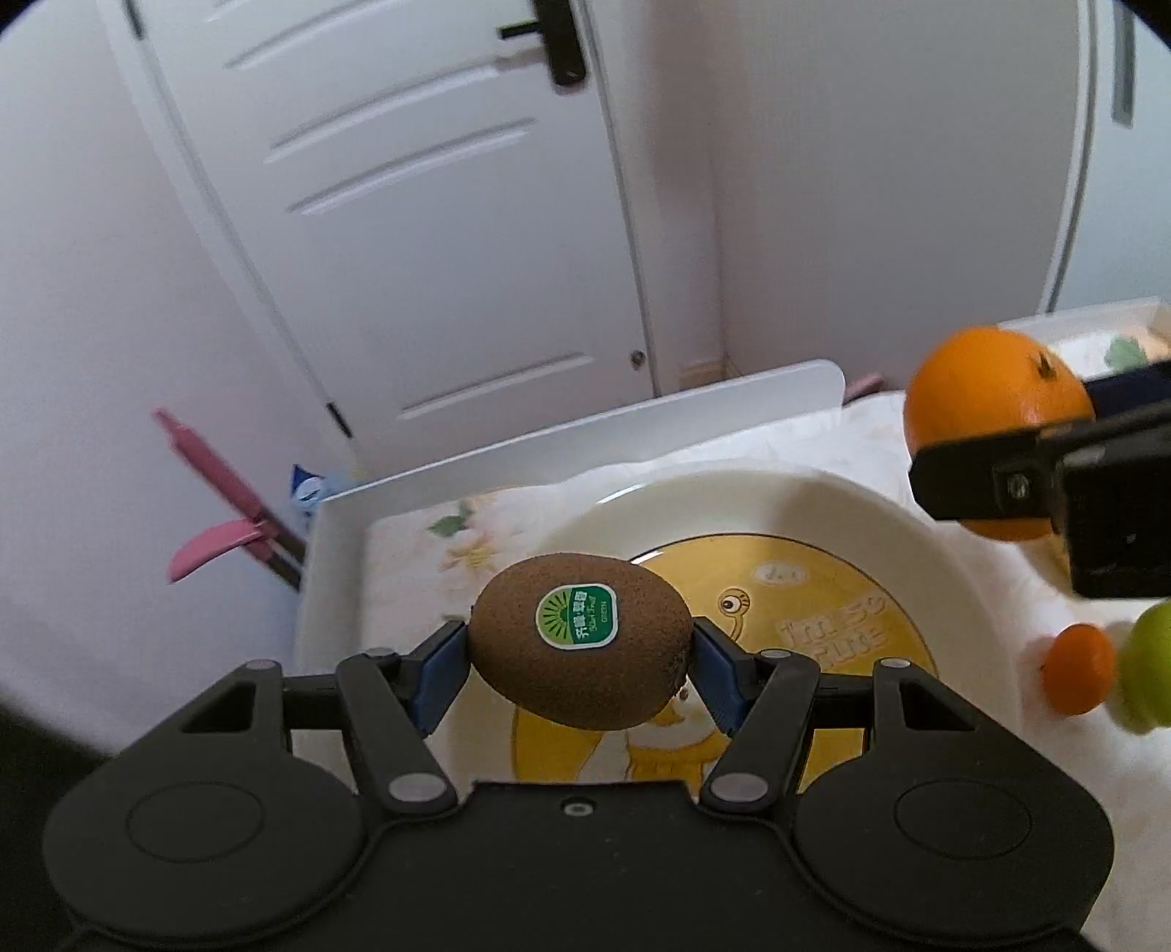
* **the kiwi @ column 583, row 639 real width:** 0.06 m
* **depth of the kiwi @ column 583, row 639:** 0.13 m
